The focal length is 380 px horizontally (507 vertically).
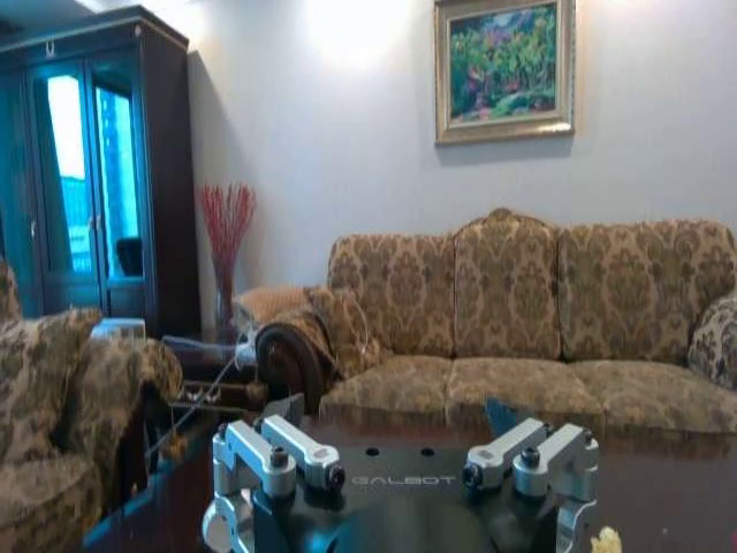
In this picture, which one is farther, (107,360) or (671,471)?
(107,360)

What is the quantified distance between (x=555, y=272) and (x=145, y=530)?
6.241ft

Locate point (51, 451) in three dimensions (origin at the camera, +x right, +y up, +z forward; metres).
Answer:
(-0.980, -0.384, 1.137)

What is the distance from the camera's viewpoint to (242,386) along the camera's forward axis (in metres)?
1.801

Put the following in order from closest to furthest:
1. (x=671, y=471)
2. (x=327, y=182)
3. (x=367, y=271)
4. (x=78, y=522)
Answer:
(x=671, y=471) → (x=78, y=522) → (x=367, y=271) → (x=327, y=182)

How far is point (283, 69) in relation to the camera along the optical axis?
2582mm

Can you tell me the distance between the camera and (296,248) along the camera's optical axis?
2621 millimetres

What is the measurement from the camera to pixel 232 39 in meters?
2.667

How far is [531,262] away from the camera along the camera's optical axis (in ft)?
6.461

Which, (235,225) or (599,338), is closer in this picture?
(599,338)

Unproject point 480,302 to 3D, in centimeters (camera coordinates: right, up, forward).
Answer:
(58.2, -7.6, 200.7)

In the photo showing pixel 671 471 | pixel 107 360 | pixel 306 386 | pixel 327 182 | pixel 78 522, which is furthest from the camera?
pixel 327 182

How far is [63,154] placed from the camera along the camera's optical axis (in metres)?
2.655

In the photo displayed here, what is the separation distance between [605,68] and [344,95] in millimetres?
1540

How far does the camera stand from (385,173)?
2446 millimetres

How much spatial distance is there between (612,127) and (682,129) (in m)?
0.337

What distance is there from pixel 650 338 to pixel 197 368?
220.4cm

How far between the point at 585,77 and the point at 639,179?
1.716ft

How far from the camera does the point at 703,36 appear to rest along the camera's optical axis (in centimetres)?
195.6

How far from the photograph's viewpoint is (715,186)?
1.985 meters

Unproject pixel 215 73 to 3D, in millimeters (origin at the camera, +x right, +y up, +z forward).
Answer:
(-1136, 1148, 2715)

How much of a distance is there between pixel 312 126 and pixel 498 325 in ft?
5.102

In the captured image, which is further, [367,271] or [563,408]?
[367,271]
